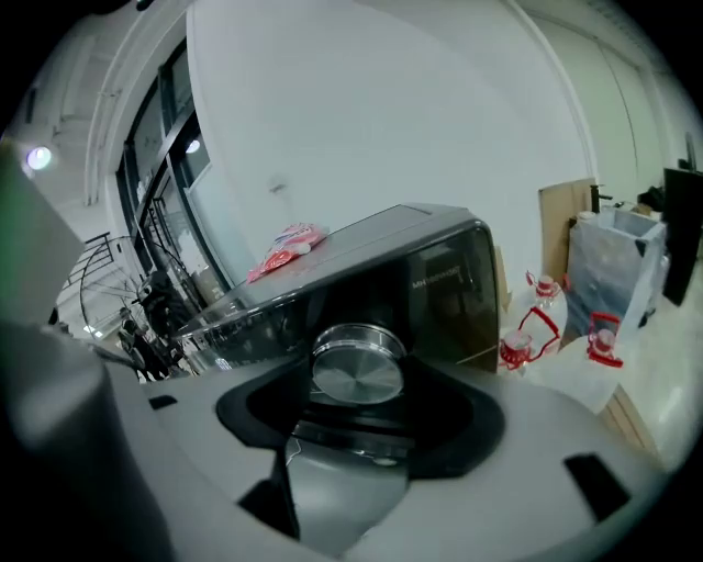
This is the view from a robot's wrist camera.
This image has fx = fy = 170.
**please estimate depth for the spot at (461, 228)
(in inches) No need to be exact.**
3 inches.

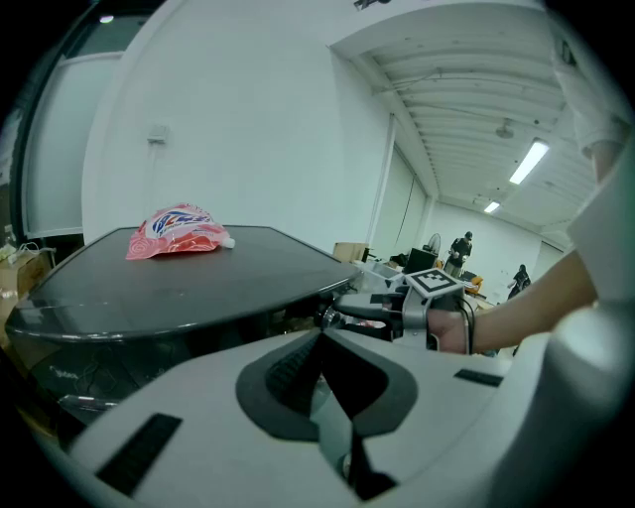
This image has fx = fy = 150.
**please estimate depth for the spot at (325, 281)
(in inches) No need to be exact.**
10 inches.

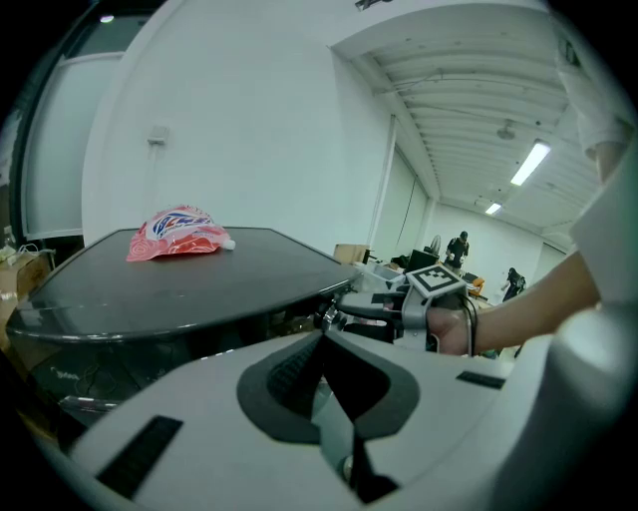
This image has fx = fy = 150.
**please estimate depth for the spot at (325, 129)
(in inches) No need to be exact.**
36 inches.

